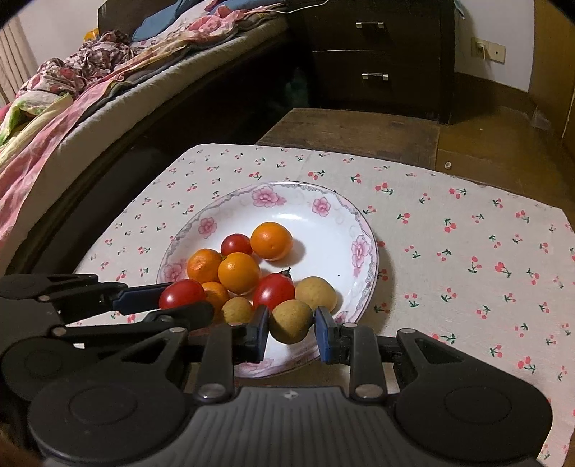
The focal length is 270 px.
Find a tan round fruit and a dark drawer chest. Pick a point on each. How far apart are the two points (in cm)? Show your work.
Tan round fruit: at (291, 320), depth ≈ 13.3 cm
Dark drawer chest: at (381, 58), depth ≈ 69.4 cm
Gap across the image ≈ 74.8 cm
Depth gap = 69.4 - 13.3 = 56.1 cm
Distance = √(gap across the image² + depth gap²) = √(74.8² + 56.1²) = 93.5 cm
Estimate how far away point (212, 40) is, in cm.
47.9
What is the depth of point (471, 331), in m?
0.164
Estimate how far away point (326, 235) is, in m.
0.238
